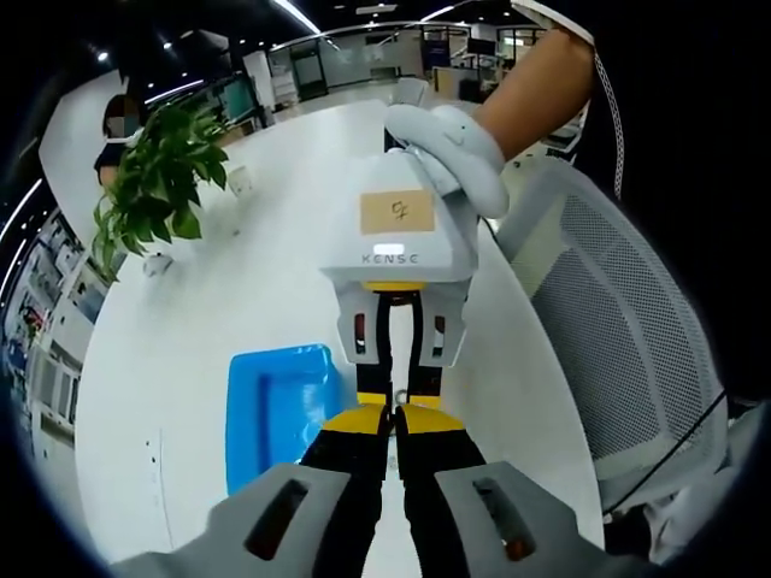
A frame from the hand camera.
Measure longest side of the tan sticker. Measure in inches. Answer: Approximately 1.0 inches.
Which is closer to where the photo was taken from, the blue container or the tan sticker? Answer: The tan sticker.
